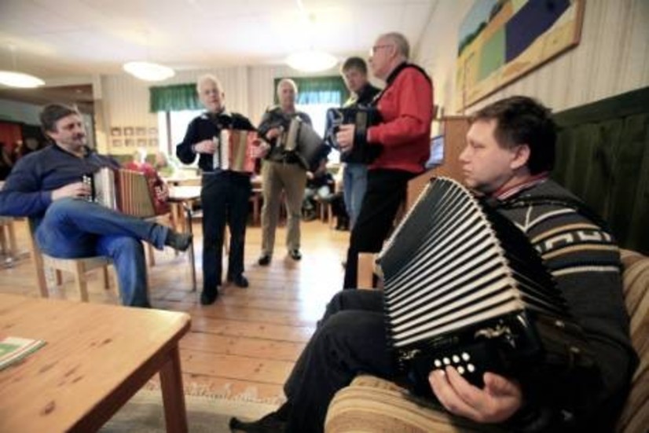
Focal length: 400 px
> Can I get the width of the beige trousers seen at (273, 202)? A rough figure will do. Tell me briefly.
Maybe 0.4 meters.
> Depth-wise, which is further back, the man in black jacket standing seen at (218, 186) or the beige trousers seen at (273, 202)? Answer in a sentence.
The beige trousers are farther.
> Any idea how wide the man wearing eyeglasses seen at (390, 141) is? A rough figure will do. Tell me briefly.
Just about 0.6 meters.
